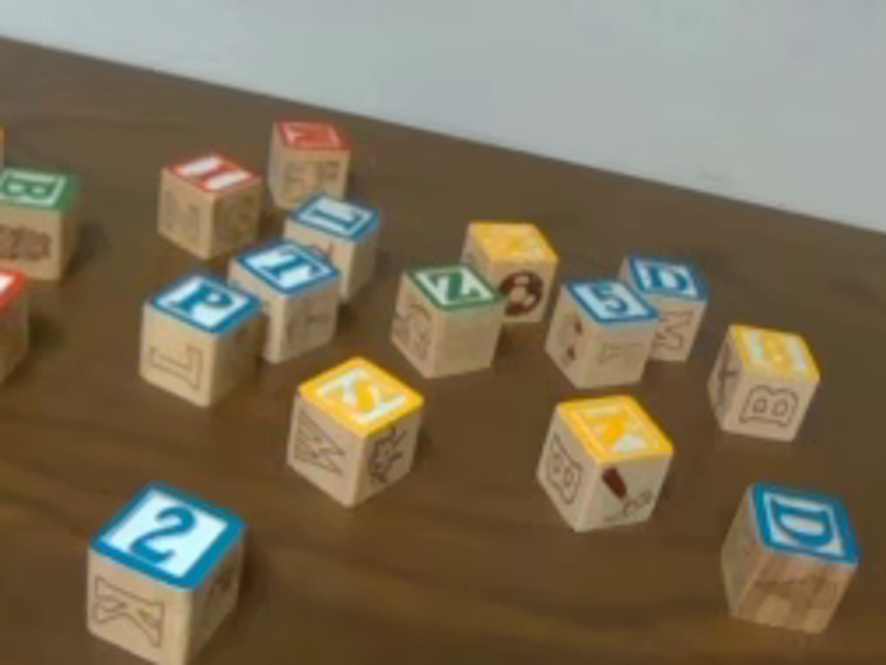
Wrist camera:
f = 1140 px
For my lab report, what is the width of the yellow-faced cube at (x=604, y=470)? Somewhere near 4.5 cm.
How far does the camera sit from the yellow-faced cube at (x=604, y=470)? I'd estimate 35.8 cm.
